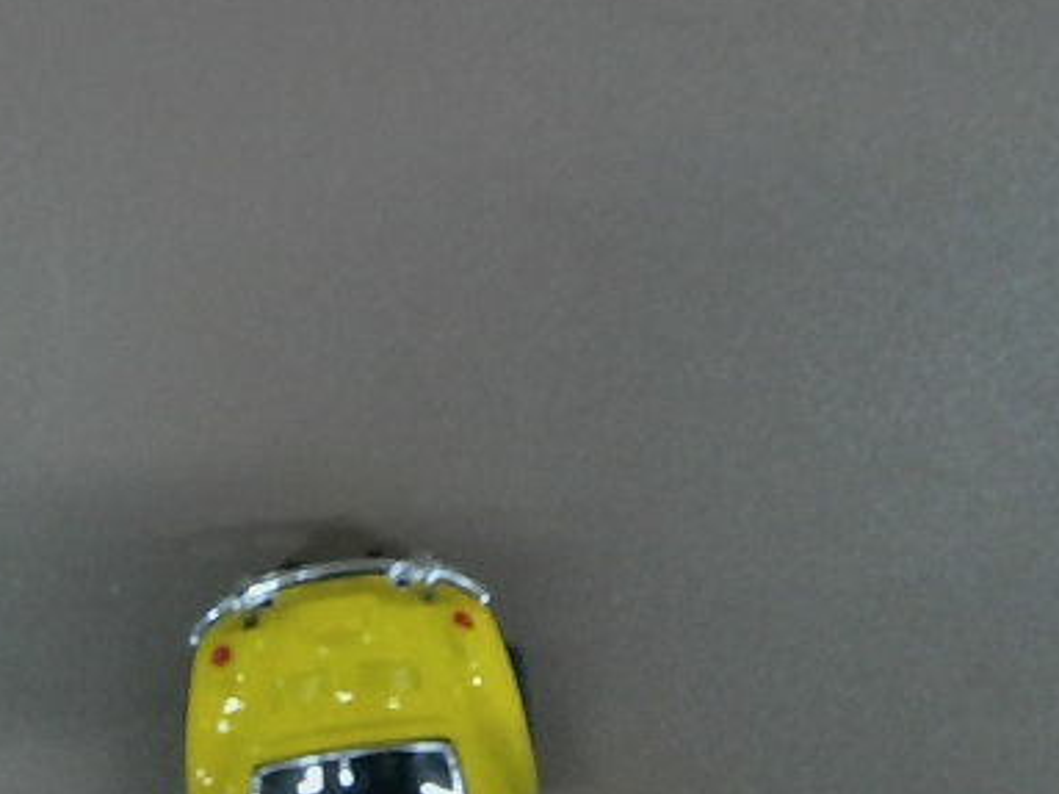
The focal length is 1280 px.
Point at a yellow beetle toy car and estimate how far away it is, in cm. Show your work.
Location: (363, 773)
Edges: (186, 733), (529, 733)
Size in the image = 529 - 186 = 343 px
Physical size ~ 4.5 cm
Depth = focal length * physical size / size in the image = 1280 * 4.5 / 343 = 16.8 cm
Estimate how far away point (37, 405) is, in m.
0.190
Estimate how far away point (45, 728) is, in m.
0.191
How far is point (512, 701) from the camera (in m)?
0.167
